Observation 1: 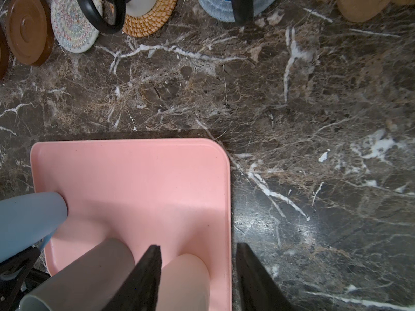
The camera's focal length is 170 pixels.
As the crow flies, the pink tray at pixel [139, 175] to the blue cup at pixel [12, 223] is 19.0 cm.
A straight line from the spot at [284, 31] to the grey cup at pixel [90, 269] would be 36.5 cm long.
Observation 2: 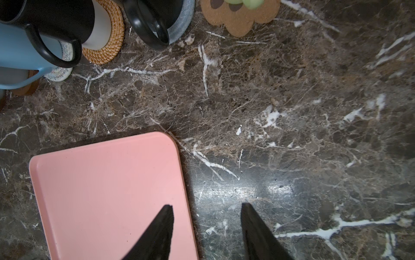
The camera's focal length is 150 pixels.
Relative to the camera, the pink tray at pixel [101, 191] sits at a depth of 29.5 cm.
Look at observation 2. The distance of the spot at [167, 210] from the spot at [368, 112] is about 23.7 cm.
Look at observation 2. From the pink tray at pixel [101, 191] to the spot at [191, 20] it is 33.9 cm.
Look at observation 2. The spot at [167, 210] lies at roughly 8.6 cm from the camera.
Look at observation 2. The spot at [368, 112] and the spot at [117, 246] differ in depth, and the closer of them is the spot at [368, 112].
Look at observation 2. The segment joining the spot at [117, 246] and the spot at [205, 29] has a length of 41.3 cm.
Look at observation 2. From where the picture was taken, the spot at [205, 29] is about 21.1 cm away.
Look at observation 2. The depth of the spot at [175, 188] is 24.7 cm.
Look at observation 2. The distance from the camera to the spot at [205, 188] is 23.5 cm.
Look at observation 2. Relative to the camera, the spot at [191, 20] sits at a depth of 21.6 cm.
